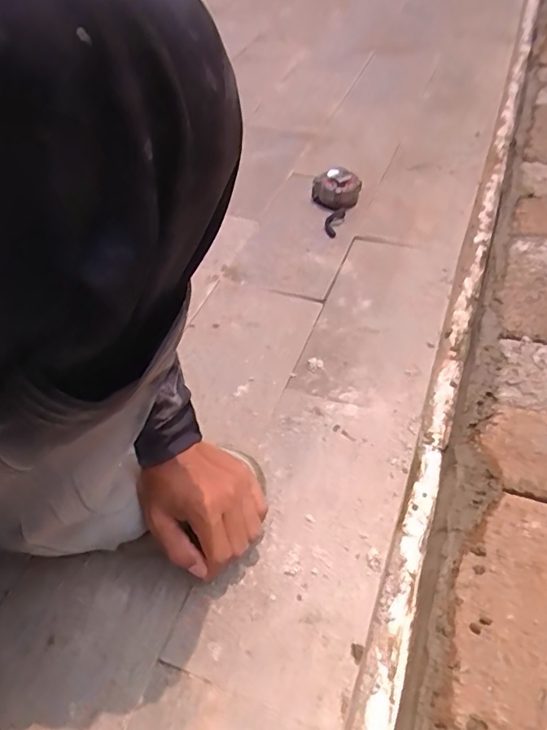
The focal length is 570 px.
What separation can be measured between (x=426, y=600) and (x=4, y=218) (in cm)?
43.6

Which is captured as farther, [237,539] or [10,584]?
[10,584]

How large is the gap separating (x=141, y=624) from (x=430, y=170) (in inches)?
30.84

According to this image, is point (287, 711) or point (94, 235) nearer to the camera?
point (94, 235)

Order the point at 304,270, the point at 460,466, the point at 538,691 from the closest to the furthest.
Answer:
the point at 538,691
the point at 460,466
the point at 304,270

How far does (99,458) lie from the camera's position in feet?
1.299

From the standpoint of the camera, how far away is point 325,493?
539 mm

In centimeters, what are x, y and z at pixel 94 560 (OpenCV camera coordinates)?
(-15.9, 17.4, 50.4)

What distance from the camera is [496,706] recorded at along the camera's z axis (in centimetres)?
41.0

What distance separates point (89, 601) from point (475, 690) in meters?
0.314

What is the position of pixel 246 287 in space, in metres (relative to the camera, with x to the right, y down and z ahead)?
(-0.037, -0.105, 0.765)

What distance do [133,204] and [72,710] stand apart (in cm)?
40.0

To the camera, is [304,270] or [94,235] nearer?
[94,235]

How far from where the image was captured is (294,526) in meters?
0.518

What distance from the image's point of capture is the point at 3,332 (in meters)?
0.229

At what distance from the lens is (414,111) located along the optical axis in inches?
38.08

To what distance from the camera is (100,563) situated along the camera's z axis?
502 millimetres

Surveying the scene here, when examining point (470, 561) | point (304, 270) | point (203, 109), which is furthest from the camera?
point (304, 270)

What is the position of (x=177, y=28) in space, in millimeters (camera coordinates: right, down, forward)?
(-33, -117, 198)

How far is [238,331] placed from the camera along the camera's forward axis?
27.66 inches

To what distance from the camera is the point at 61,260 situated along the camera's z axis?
0.212 meters

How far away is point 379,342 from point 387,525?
0.229 meters

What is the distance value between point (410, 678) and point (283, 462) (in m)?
0.215
